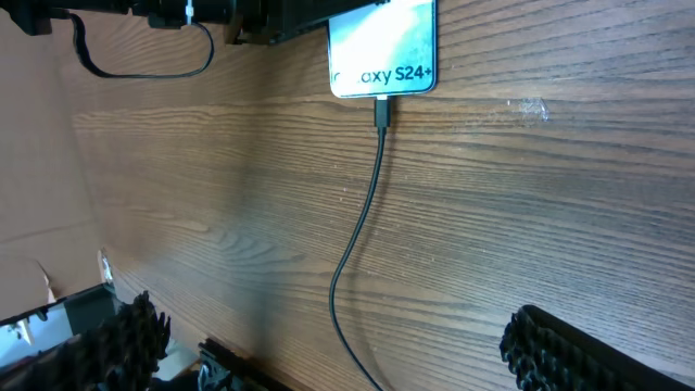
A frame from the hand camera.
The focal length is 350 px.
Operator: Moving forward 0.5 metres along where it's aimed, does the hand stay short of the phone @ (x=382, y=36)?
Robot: no
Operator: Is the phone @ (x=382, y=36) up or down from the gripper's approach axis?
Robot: up
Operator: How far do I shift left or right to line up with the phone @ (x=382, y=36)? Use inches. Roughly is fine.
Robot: right by 1 inch
